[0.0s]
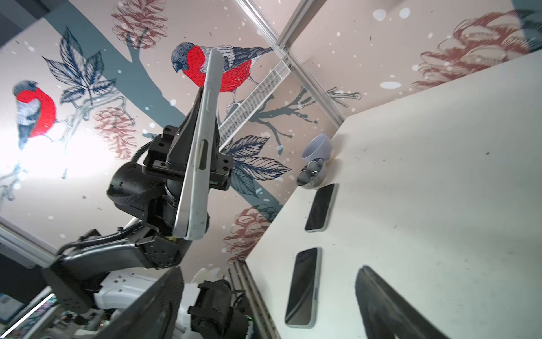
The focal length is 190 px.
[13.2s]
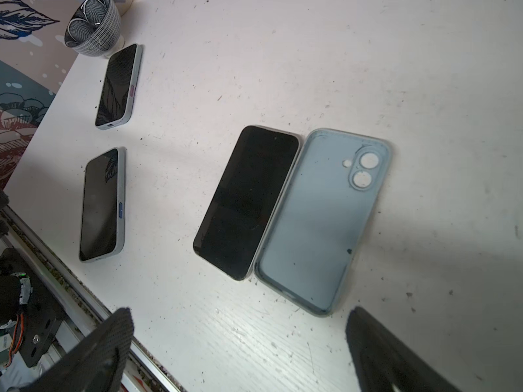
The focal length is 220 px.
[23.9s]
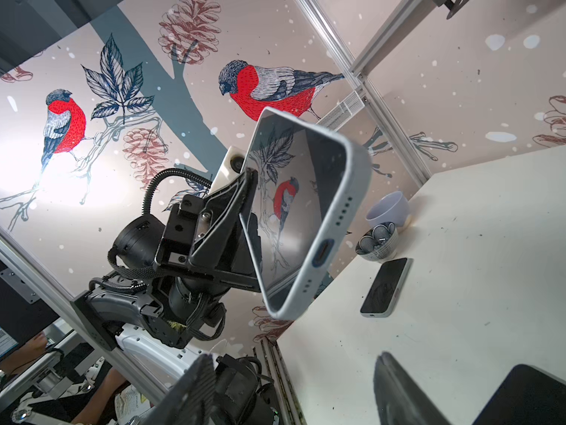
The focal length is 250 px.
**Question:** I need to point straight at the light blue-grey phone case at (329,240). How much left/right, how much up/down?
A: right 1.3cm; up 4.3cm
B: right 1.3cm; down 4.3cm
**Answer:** A: right 1.3cm; up 4.3cm

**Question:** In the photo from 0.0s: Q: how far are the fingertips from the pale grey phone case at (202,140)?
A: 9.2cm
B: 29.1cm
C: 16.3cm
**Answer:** A: 9.2cm

